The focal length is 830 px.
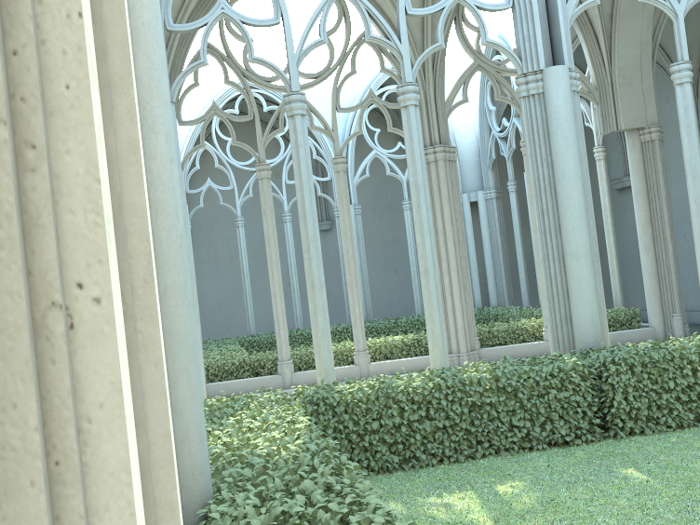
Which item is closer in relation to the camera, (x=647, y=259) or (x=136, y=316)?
(x=136, y=316)

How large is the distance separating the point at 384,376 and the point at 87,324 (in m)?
8.26

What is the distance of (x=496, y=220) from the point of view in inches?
878

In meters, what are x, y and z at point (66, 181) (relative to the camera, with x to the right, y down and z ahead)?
(-0.15, -0.04, 0.43)

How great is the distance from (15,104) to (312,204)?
8.62m

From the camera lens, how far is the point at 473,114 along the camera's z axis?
2377cm

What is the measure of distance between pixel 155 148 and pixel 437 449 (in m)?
5.03

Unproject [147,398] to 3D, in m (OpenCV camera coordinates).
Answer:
(-0.20, 0.14, 0.83)

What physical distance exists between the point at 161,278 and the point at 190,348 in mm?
383

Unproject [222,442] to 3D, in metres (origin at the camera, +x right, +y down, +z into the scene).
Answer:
(-0.90, 1.27, 5.77)

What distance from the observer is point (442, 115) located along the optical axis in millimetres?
14119

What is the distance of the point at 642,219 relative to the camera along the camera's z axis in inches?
577

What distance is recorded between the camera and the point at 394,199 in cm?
2699

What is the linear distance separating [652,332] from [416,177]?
736cm

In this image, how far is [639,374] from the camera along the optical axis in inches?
333

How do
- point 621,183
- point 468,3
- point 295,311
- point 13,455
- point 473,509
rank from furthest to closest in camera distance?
point 621,183, point 295,311, point 468,3, point 473,509, point 13,455

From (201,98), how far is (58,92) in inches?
948

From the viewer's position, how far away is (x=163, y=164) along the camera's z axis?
413 cm

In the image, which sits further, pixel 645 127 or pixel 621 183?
pixel 621 183

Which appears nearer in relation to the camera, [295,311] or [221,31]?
[221,31]

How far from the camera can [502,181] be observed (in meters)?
27.7

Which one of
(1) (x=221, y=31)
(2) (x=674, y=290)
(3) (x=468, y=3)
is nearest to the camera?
(3) (x=468, y=3)

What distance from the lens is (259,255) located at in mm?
26106
